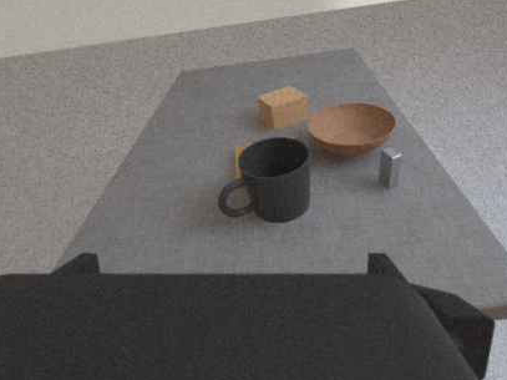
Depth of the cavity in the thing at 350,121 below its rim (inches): 1.5 inches
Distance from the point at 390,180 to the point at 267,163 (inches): 6.4 inches
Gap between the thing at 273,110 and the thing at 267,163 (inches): 6.0 inches
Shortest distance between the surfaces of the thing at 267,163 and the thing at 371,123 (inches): 2.1 inches
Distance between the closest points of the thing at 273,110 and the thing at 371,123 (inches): 2.4 inches
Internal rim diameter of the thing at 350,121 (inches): 5.1 inches
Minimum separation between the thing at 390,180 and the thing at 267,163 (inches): 3.7 inches
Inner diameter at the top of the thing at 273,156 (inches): 3.3 inches
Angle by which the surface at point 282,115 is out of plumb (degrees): 0 deg
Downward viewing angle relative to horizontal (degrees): 38 deg
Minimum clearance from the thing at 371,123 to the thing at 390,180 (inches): 1.1 inches
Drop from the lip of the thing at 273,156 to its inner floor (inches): 2.8 inches
